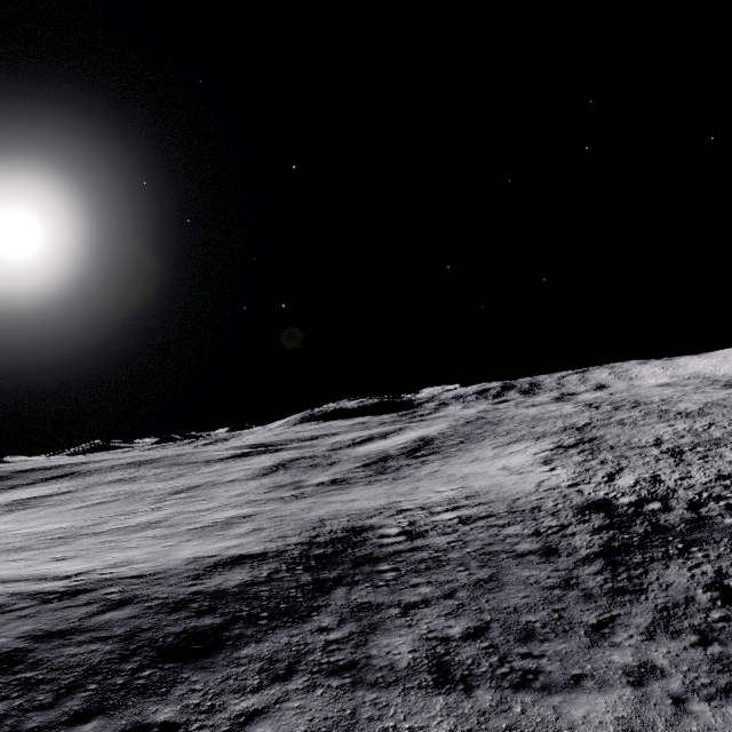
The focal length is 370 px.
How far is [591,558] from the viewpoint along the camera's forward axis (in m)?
13.8

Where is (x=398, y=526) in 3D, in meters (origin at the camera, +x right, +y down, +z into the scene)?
(1.70, 8.39, 19.11)

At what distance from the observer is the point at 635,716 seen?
23.5ft

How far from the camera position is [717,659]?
8.48 meters

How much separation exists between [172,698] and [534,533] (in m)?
14.7

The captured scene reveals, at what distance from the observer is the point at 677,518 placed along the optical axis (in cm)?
1636

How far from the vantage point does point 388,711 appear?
294 inches

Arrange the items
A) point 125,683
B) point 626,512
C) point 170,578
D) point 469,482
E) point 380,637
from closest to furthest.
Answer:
point 125,683
point 380,637
point 170,578
point 626,512
point 469,482

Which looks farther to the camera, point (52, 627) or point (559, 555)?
point (559, 555)

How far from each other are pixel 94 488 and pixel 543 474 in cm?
5211

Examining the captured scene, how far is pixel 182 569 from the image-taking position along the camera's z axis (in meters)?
15.0

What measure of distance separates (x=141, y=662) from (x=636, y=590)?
561 inches

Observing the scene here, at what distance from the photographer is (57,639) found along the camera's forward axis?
987 cm

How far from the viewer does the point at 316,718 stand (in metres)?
7.29

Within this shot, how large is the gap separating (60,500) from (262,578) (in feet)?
133

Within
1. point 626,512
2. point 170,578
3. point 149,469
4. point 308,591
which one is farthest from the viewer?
point 149,469

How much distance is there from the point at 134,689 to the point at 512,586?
10877 mm

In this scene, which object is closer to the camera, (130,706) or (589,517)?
(130,706)

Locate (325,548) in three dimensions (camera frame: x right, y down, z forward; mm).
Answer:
(-1856, 8341, 16734)

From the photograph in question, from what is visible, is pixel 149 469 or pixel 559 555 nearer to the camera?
pixel 559 555

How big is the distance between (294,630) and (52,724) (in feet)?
17.2

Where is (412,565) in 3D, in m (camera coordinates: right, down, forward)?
(1.82, 7.85, 14.40)

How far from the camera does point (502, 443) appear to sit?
1709 inches
